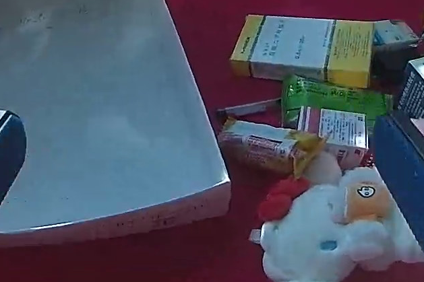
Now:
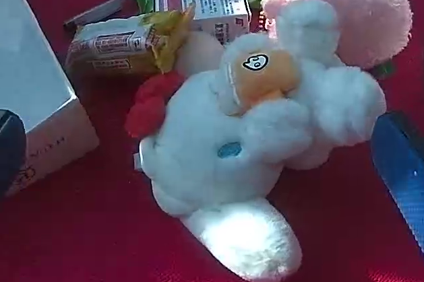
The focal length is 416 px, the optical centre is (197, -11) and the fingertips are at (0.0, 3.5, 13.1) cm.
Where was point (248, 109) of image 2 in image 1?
[350, 222]
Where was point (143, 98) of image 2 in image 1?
[276, 193]
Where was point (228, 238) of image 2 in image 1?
out of view
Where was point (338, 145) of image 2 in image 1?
[402, 260]
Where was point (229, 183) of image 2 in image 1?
[320, 267]
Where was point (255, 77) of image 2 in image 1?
[363, 202]
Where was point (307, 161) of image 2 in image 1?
[375, 265]
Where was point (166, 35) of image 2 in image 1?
[305, 151]
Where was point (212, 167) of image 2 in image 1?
[311, 253]
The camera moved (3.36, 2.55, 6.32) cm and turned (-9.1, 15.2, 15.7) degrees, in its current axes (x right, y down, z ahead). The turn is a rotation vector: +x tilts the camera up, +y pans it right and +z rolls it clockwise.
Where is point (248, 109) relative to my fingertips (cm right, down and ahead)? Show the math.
In image 1: (350, 222)
Lens distortion: too large to triangulate
Depth ≈ 14.8 cm
Right of the camera ≈ 1.9 cm
Down from the camera ≈ 4.4 cm
Offset = (right, down, depth) - fingertips = (1.9, 4.4, 14.8) - (0.0, 3.5, 13.1) = (1.9, 0.9, 1.7) cm
Would the fingertips close on that exact spot? maybe
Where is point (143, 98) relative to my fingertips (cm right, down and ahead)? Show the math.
In image 1: (276, 193)
Lens distortion: too large to triangulate
Depth ≈ 17.2 cm
Right of the camera = (x - centre x) * depth / focal length = (143 - 197) * 17.2 / 416 = -2.2 cm
Down from the camera = (y - centre y) * depth / focal length = (98 - (-11)) * 17.2 / 416 = 4.5 cm
Offset = (right, down, depth) - fingertips = (-2.2, 4.5, 17.2) - (0.0, 3.5, 13.1) = (-2.2, 1.0, 4.1) cm
Would the fingertips close on that exact spot? no
